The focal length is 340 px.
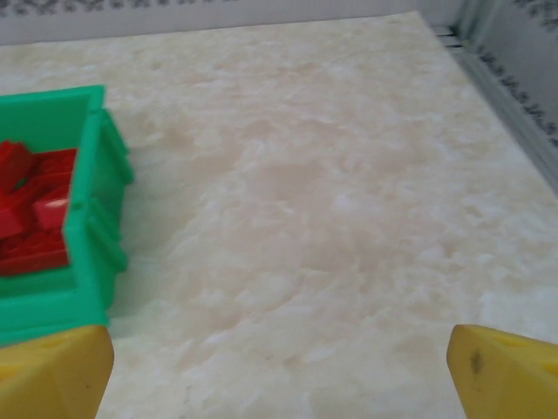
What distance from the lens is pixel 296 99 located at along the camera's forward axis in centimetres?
38.0

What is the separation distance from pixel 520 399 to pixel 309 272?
0.192m

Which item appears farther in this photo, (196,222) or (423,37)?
(423,37)

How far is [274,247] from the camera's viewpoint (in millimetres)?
271

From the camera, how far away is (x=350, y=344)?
227mm

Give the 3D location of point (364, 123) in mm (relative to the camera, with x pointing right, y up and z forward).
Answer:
(89, 93, 355)

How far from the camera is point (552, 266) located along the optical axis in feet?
0.840

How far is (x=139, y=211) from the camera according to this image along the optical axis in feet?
0.965

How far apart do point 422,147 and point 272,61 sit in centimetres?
21.5

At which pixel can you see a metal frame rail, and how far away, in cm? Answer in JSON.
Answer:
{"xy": [503, 102], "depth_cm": 41.6}

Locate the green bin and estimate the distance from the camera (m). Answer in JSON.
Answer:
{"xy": [88, 219], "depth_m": 0.203}

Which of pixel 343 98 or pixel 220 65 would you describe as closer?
pixel 343 98

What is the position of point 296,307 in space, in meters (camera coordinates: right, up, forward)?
(0.013, -0.067, 0.242)

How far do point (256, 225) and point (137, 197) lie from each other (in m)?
0.112

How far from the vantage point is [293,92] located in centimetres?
38.8

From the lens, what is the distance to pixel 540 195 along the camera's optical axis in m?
0.295

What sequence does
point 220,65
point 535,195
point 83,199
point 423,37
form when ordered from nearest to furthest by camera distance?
1. point 83,199
2. point 535,195
3. point 220,65
4. point 423,37

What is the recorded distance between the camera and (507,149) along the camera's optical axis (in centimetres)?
32.9

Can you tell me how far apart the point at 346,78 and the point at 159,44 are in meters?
0.253
